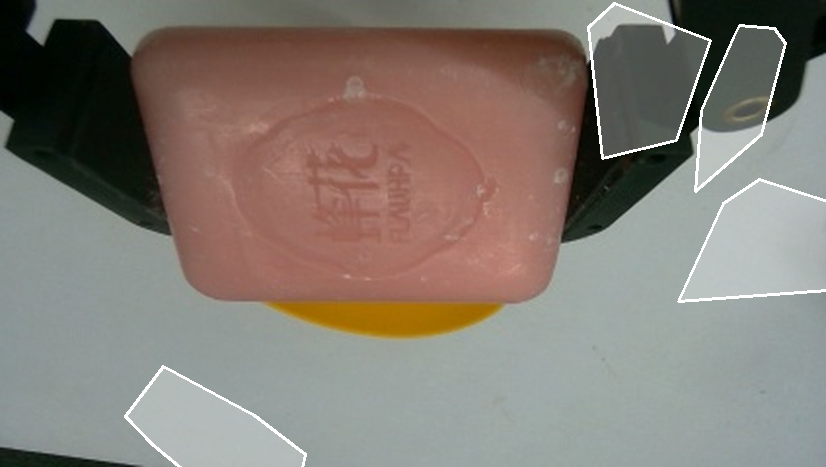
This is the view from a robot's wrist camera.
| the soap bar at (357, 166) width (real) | 1.9 inches |
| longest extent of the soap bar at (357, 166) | 2.9 inches |
